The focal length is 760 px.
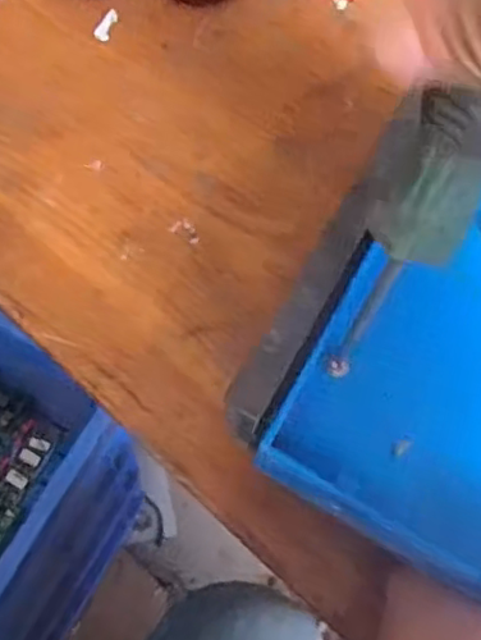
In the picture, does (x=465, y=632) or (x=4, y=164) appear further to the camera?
(x=4, y=164)

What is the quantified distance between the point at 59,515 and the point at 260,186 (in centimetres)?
40.5

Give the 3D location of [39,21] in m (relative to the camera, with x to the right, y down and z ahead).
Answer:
(-0.122, -0.182, 0.439)

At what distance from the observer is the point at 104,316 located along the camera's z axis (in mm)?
365

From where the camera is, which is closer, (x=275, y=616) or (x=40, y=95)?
(x=40, y=95)

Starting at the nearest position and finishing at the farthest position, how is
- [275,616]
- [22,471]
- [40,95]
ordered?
[40,95] → [275,616] → [22,471]

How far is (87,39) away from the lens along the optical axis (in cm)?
43.4

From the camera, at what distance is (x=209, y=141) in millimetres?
416

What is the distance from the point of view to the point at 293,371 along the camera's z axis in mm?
268

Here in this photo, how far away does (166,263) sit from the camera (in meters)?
0.384

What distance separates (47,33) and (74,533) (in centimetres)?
50.5

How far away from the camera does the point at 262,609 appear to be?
563mm

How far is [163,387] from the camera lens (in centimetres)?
35.2

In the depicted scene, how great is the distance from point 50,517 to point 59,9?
42.8cm

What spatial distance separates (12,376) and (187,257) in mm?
571

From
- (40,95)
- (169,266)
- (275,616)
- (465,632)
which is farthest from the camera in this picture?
(275,616)

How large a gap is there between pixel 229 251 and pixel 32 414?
0.562 meters

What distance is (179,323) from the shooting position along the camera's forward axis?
1.215 feet

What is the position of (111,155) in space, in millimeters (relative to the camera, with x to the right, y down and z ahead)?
(-71, -91, 409)

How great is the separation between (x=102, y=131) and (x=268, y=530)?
9.02 inches

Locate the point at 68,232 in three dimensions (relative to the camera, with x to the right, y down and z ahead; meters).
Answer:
(-0.090, -0.046, 0.386)

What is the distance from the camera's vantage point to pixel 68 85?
42.5cm

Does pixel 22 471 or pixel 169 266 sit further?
pixel 22 471
